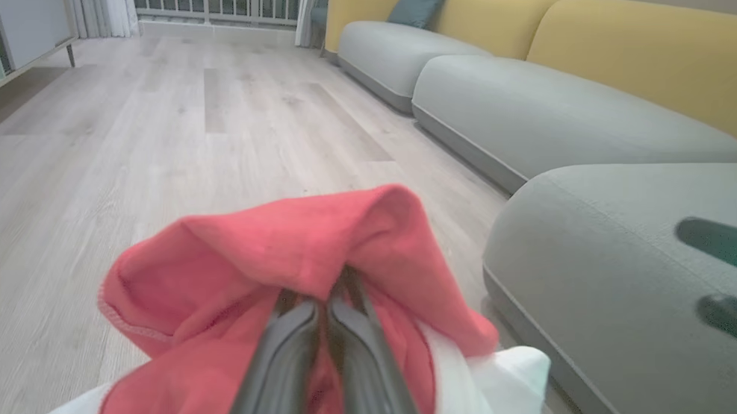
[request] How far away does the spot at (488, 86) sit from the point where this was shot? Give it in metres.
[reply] That's 1.444 m.
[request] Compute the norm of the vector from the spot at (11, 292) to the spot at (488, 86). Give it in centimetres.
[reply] They're about 156.4 cm apart.
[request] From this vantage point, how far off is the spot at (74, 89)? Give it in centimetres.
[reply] 179.2 cm.
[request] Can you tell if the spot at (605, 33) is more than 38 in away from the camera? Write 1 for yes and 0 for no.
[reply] 1
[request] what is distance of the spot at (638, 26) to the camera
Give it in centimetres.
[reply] Maybe 159.6 cm.
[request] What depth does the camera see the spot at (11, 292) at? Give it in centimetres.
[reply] 67.0 cm.
